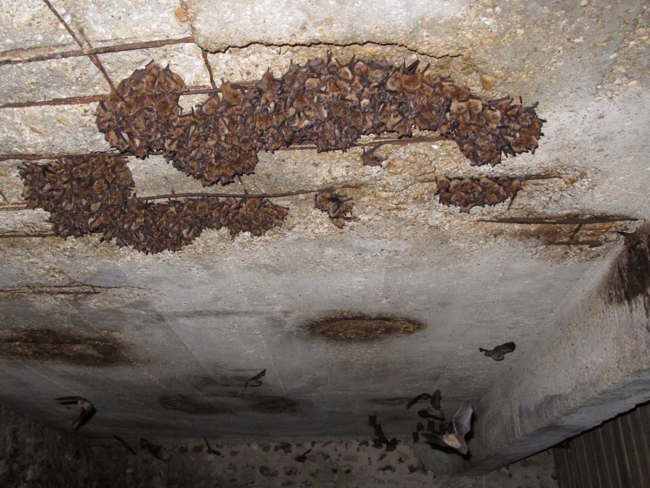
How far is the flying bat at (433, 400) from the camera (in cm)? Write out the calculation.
Endpoints: (405, 407), (441, 407)
True span ~ 31.7 cm
Apparent span = 441 - 405 = 36 px
Focal length ~ 510 px
Distance = focal length * true span / apparent span = 510 * 31.7 / 36 = 449.1 cm
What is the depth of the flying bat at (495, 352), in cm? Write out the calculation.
Endpoints: (479, 351), (515, 344)
True span ~ 26.4 cm
Apparent span = sqrt((515 - 479)**2 + (351 - 344)**2) = 37 px
Distance = focal length * true span / apparent span = 510 * 26.4 / 37 = 363.9 cm
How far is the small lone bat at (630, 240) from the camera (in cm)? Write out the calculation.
Endpoints: (619, 230), (630, 249)
True span ~ 10.4 cm
Apparent span = sqrt((630 - 619)**2 + (249 - 230)**2) = 22 px
Distance = focal length * true span / apparent span = 510 * 10.4 / 22 = 241.1 cm
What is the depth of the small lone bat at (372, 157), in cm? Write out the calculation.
Endpoints: (360, 157), (385, 157)
True span ~ 10.9 cm
Apparent span = 385 - 360 = 25 px
Distance = focal length * true span / apparent span = 510 * 10.9 / 25 = 222.4 cm
